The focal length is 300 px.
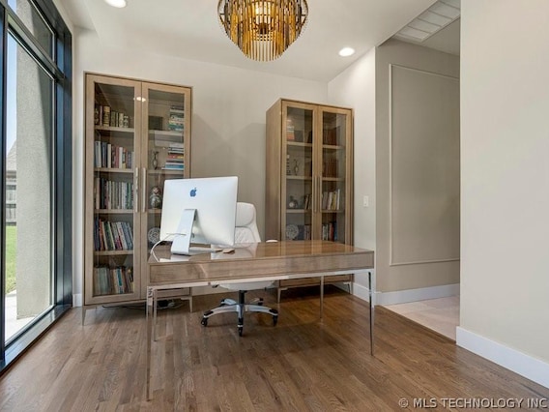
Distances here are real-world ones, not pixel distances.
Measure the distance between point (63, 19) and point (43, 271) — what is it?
2.22m

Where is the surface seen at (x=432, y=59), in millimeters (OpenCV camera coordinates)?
(1765, -1637, 3310)

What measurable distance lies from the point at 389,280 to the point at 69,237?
10.5 feet

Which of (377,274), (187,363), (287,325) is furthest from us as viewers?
(377,274)

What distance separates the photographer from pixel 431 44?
3.24 metres

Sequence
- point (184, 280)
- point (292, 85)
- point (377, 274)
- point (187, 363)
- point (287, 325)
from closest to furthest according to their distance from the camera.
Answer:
1. point (184, 280)
2. point (187, 363)
3. point (287, 325)
4. point (377, 274)
5. point (292, 85)

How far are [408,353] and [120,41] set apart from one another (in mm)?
3716

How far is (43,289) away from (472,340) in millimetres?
3431

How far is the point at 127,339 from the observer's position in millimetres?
2215

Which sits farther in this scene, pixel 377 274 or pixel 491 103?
pixel 377 274

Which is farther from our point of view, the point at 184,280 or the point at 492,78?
the point at 492,78

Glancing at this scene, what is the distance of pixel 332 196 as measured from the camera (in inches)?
137

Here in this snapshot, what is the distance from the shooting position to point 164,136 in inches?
111

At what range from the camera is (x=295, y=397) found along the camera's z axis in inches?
61.2

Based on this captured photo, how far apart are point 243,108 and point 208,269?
2.44m

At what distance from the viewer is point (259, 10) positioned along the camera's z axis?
1699 mm

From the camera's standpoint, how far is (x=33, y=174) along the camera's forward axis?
2.38 meters

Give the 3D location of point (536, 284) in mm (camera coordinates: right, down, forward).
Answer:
(1515, 455, 1713)

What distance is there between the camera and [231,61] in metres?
3.36

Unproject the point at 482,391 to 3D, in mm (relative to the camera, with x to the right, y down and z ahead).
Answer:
(1129, 1003, 1607)

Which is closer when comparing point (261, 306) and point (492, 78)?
point (492, 78)

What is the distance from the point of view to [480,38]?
204 centimetres

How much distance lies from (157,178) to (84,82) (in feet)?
3.23
